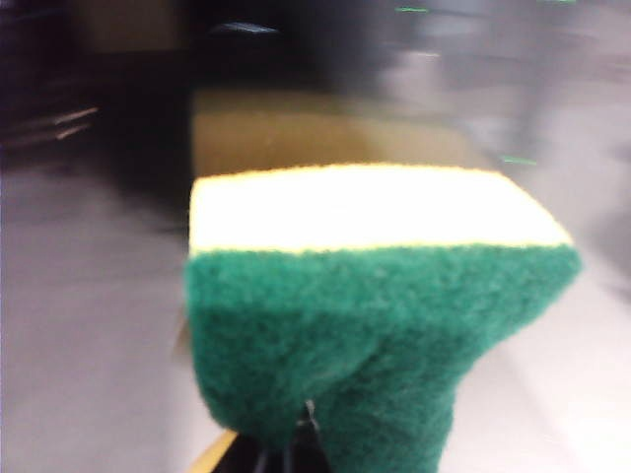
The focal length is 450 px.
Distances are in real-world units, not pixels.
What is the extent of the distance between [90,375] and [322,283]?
2.135ft

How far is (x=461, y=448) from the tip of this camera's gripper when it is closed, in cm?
54.0

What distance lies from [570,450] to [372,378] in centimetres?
59.1

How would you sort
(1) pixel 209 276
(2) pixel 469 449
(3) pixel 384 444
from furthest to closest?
1. (2) pixel 469 449
2. (3) pixel 384 444
3. (1) pixel 209 276

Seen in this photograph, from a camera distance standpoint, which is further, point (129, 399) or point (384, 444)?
point (129, 399)

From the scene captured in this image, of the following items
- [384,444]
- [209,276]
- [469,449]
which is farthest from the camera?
[469,449]

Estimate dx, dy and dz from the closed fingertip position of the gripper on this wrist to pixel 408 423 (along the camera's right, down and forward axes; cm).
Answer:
(2.8, 0.4, 0.6)

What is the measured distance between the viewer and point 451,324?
9.0 centimetres

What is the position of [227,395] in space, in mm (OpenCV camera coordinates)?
(-17, 28, 79)

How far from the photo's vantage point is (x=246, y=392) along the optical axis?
3.12 inches

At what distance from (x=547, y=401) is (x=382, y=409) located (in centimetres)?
61.2

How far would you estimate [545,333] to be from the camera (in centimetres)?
69.5

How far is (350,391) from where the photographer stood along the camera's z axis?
95 millimetres

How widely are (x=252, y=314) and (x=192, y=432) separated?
0.56 m

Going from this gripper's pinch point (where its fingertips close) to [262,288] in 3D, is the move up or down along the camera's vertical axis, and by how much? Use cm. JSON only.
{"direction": "up", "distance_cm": 2.9}

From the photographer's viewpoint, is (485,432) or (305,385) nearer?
(305,385)

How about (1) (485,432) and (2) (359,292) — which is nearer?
(2) (359,292)

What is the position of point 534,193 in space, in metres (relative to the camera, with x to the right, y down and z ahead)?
(0.442, -0.092, 0.943)

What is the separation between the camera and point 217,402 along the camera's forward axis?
0.08 m

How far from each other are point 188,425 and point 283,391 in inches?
21.74

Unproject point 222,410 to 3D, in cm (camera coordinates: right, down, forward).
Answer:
(-1.8, 3.1, 8.1)

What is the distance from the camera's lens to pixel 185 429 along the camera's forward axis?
1.846 ft

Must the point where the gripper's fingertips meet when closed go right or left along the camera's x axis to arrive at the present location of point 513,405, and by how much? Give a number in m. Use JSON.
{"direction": "right", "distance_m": 0.261}

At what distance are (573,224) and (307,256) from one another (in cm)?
92.9

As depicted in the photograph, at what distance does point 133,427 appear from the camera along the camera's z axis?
563 millimetres

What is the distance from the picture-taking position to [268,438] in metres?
0.08

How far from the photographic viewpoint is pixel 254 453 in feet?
0.26
